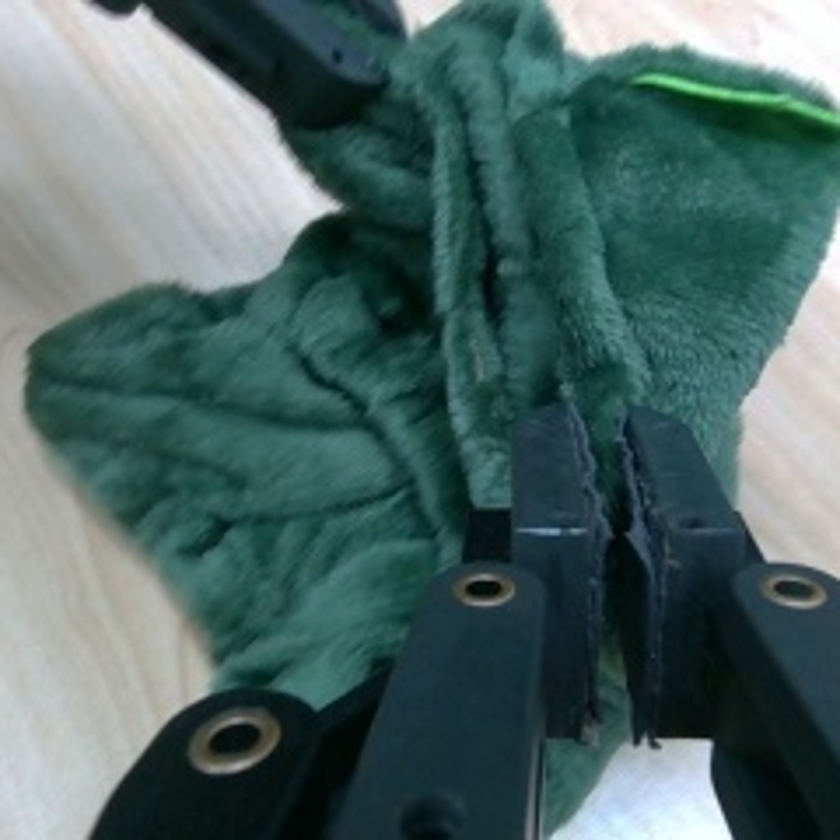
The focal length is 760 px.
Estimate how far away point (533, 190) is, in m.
0.109
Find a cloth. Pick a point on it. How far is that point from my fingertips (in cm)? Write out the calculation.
Where the fingertips would meet: pixel (591, 463), depth: about 11.2 cm
Cloth: pixel (565, 253), depth: about 10.3 cm
Ahead = object depth - fingertip depth = 10.3 - 11.2 = -0.9 cm
Right of the fingertips: about -0.4 cm
Down from the fingertips: about -2.9 cm
Total distance = sqrt(ahead^2 + right^2 + down^2) = sqrt((-0.9)^2 + (-0.4)^2 + (-2.9)^2) = 3.1 cm
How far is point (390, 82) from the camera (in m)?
0.158
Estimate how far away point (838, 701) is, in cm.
5.5
